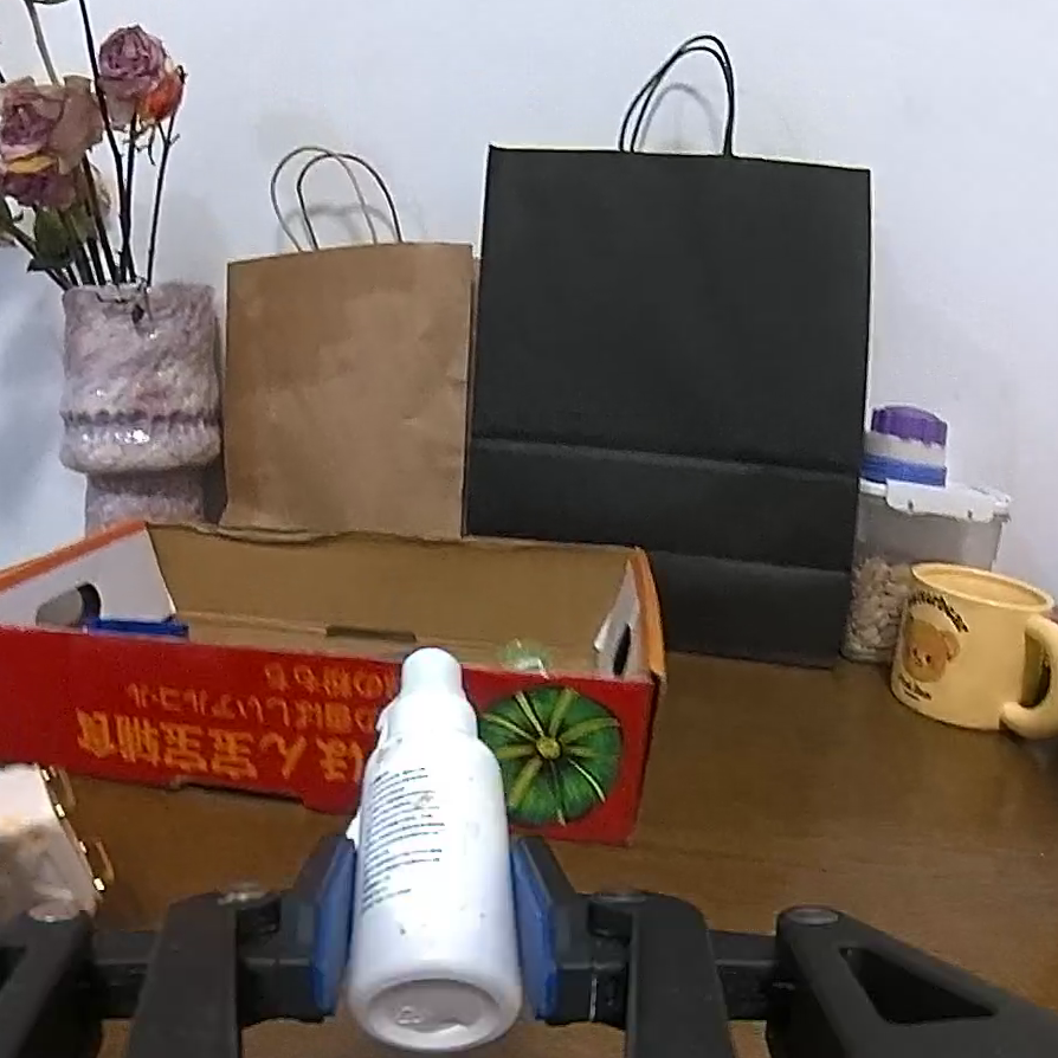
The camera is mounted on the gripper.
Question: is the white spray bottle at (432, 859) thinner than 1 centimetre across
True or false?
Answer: false

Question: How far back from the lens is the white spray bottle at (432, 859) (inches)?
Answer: 5.0 inches

